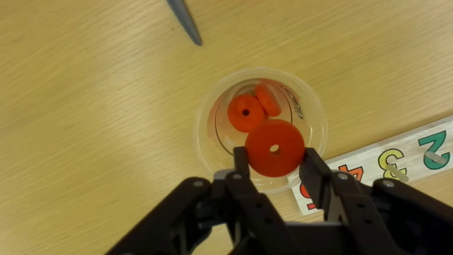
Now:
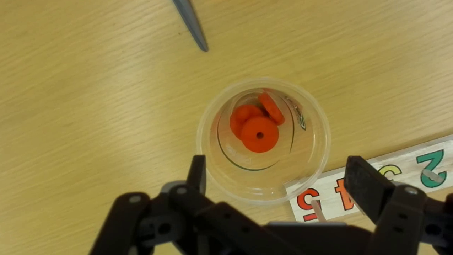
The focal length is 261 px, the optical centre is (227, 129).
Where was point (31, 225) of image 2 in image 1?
[41, 226]
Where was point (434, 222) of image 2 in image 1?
on the gripper
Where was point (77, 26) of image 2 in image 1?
[72, 28]
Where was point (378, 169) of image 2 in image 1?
[380, 154]
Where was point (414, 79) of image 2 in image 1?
[412, 60]
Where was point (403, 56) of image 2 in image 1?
[401, 38]
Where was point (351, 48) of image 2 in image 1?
[347, 33]
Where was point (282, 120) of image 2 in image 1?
[279, 110]
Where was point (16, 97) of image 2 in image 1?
[18, 102]
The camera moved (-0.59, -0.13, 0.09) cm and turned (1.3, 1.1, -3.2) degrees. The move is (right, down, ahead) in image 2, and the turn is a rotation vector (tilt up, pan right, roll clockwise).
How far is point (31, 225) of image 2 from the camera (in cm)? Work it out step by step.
Match in image 1: (41, 226)
Lens distortion: small
Without the rotation = (41, 226) rotated by (-1.3, -1.1, 3.2) degrees = (26, 223)
Parallax in x = 26 - 31 = -5 px, too small to triangulate
Depth by eye ~ 33.7 cm
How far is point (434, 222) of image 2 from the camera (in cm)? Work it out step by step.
Match in image 1: it moves with the camera, so can't triangulate
Depth by eye ~ 11.1 cm
